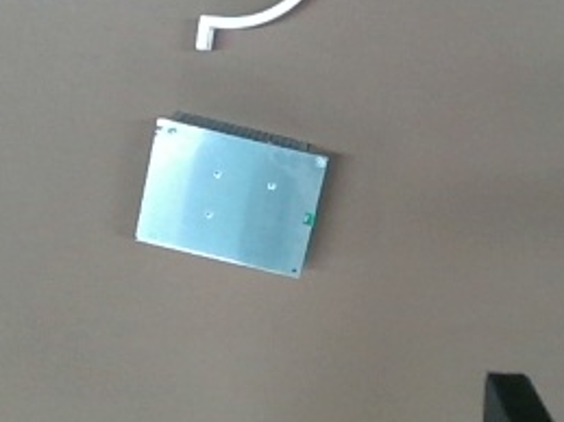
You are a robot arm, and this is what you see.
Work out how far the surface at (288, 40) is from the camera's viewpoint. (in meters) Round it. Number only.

0.64

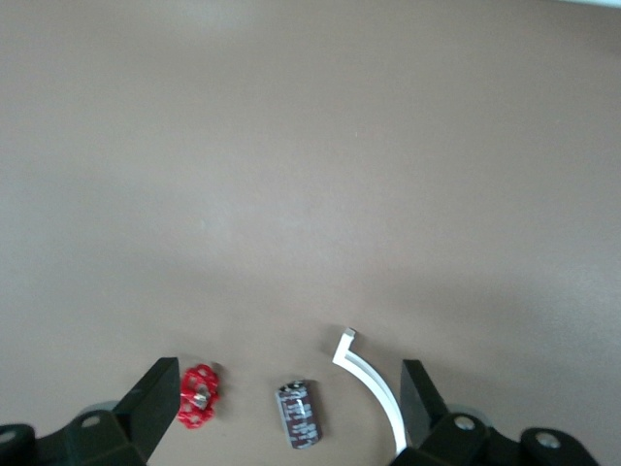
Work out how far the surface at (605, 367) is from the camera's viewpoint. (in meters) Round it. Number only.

0.29

